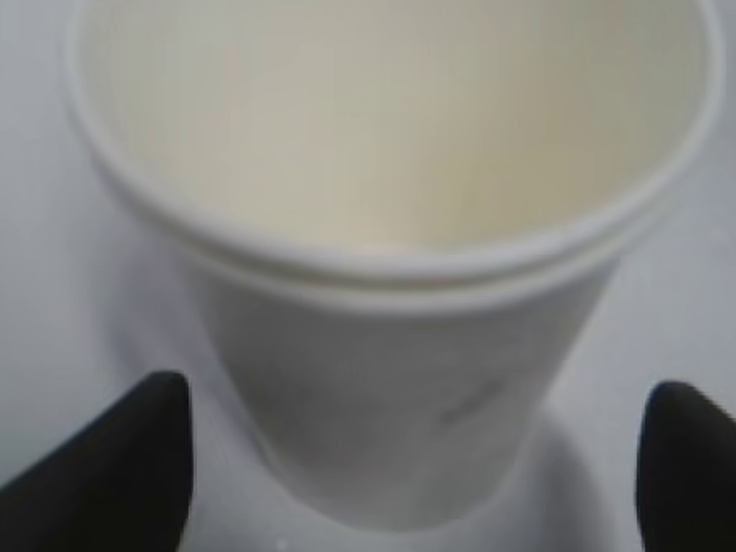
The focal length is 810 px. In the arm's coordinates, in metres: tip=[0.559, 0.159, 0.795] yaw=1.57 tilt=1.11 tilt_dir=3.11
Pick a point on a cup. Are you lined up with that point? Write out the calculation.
Cup: at (414, 237)
Going straight down, the gripper lands at: (412, 488)
Error right in the image ≈ -0.001 m
Error up in the image ≈ 0.046 m
Image right, in the arm's axes = (cos(yaw), sin(yaw)) = (cos(1.57), sin(1.57)) = (0.001, 1.000)
Image up, in the arm's axes = (-sin(yaw), cos(yaw)) = (-1.000, 0.001)
Move = error right × image right + error up × image up = -0.001 × (0.001, 1.000) + 0.046 × (-1.000, 0.001) = (-0.046, -0.001) m
New position = tip + move = (0.559, 0.159) + (-0.046, -0.001) = (0.513, 0.158) m
Distance to move = √((-0.046)² + (-0.001)²) = 0.046 m
Lined up (within 0.02 m)? 0.046 ≥ 0.02, so no
